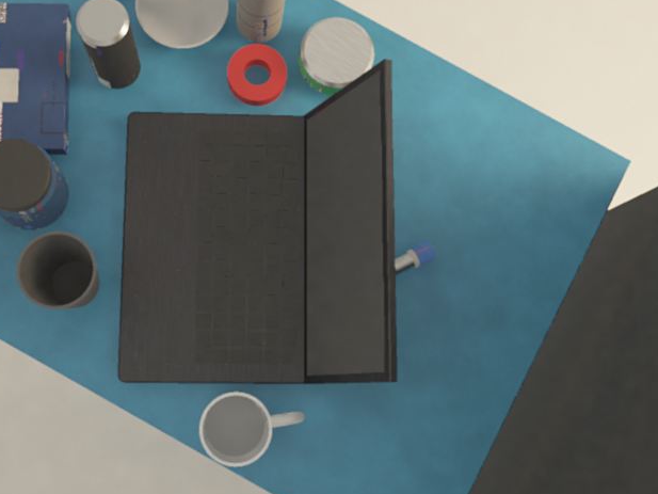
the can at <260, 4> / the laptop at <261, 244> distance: 260 millimetres.
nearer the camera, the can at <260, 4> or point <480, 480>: The can at <260, 4>.
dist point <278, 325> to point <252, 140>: 213 millimetres.
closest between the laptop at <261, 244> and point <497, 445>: The laptop at <261, 244>.
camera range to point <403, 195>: 1009 millimetres.
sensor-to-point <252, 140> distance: 986 millimetres.
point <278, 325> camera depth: 954 millimetres.
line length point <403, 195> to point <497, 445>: 371 millimetres.
